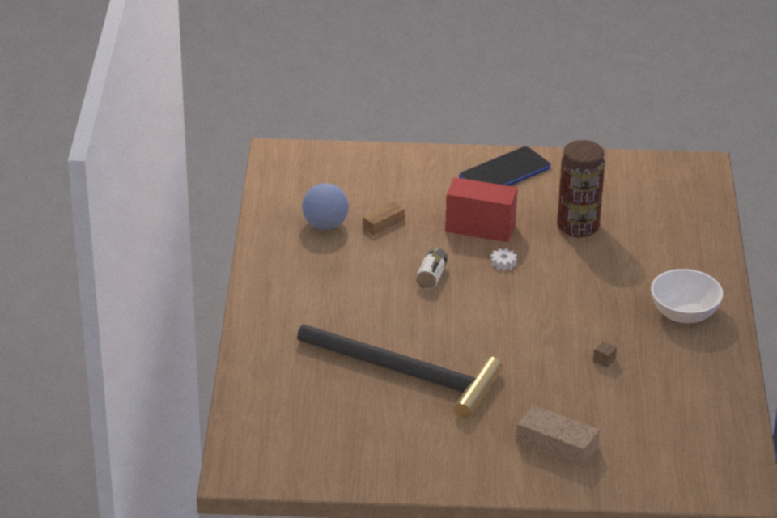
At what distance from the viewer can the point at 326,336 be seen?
3.189 meters

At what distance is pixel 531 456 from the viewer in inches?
119.25

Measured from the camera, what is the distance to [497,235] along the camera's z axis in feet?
11.192

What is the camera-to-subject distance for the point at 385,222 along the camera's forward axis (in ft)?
11.252

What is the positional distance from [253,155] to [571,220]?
1.762 ft

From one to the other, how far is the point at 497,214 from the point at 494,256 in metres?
0.067

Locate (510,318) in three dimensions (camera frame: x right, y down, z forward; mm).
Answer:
(177, 86, 3267)

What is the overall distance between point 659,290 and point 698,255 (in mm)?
138

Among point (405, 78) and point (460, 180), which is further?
point (405, 78)

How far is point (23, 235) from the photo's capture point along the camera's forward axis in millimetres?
4742

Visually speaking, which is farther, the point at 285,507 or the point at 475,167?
the point at 475,167

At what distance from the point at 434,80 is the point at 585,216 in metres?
1.895

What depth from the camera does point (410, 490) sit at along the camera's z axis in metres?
2.971

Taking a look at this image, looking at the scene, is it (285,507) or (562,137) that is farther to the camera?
(562,137)

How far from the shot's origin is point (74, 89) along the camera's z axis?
5.199 meters

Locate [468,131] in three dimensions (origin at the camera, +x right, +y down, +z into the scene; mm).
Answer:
(180, -288, 5079)

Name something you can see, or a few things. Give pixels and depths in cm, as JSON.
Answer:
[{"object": "jar", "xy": [580, 188], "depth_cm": 336.6}, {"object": "block", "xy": [384, 218], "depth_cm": 342.5}]

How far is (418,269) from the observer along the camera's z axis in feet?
11.014
